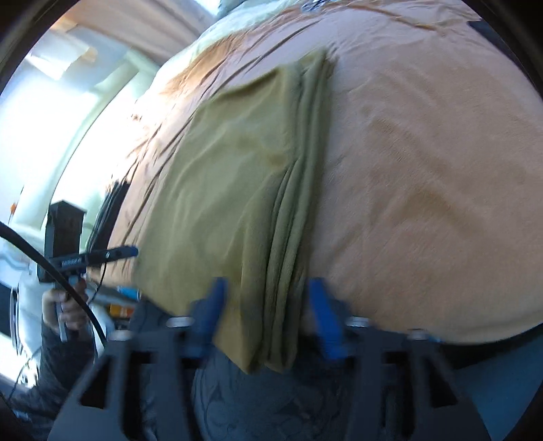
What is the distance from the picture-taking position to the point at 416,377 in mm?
47

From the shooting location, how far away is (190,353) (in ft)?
0.219

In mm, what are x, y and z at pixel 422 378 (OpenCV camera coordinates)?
(50, 50, 46)

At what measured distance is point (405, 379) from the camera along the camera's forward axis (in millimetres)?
52

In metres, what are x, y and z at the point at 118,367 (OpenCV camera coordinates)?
(-0.055, 0.049, 0.051)

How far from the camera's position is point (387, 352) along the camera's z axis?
0.204 ft

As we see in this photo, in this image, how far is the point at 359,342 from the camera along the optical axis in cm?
6.9

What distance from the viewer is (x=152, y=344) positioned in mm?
66

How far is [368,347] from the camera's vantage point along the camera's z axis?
0.213 feet

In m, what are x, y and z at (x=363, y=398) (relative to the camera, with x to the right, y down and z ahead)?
(0.026, 0.048, 0.044)

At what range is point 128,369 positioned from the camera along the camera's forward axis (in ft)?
0.173

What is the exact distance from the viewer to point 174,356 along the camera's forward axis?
6.2cm
